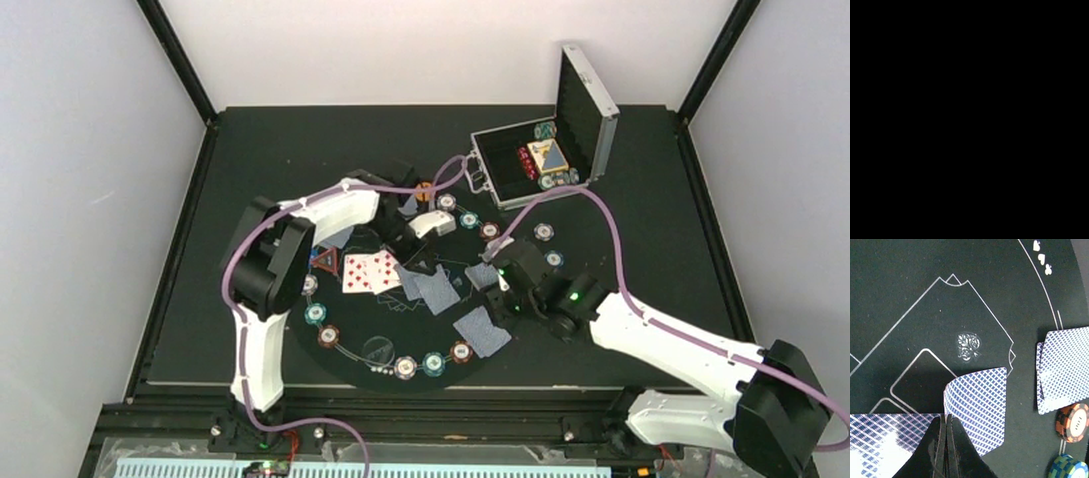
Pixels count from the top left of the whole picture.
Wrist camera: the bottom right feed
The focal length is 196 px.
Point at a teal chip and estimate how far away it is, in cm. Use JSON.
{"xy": [1069, 467], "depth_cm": 18.1}
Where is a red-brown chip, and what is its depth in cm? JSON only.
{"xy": [1073, 423], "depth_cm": 18.4}
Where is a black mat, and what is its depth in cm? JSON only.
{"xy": [885, 304], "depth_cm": 10.1}
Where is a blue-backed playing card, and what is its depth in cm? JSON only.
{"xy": [979, 398], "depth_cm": 13.2}
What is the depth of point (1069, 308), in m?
0.177
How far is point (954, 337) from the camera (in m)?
0.123
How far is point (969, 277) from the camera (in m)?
0.123
